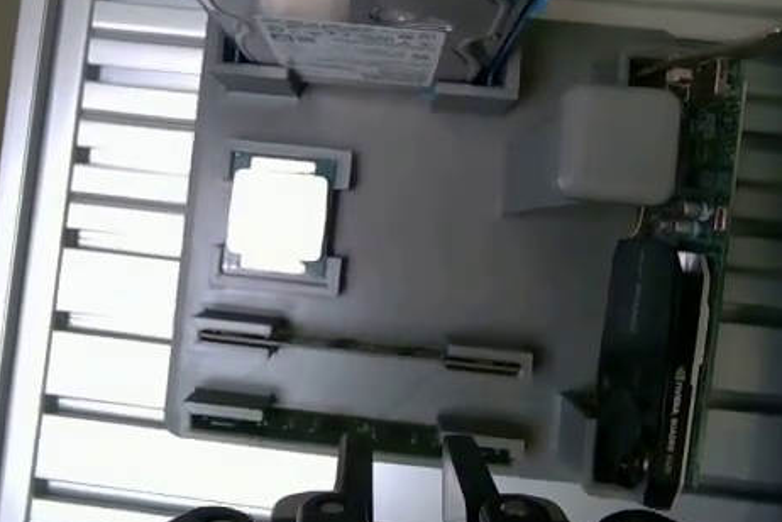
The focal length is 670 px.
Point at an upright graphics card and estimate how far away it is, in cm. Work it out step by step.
Location: (671, 349)
Edges: (640, 498), (692, 64)
Span in the image = sqrt((692 - 640)^2 + (498 - 64)^2) = 437 px
True span ≈ 15.6 cm
Distance = focal length * true span / span in the image = 670 * 15.6 / 437 = 23.9 cm
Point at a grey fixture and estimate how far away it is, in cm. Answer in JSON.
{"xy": [407, 265], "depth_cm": 30.2}
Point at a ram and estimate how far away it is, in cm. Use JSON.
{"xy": [308, 426], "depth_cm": 28.9}
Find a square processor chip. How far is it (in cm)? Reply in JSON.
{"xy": [278, 214], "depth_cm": 29.3}
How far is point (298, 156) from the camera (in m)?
0.297
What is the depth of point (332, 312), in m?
0.303
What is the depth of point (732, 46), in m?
0.209
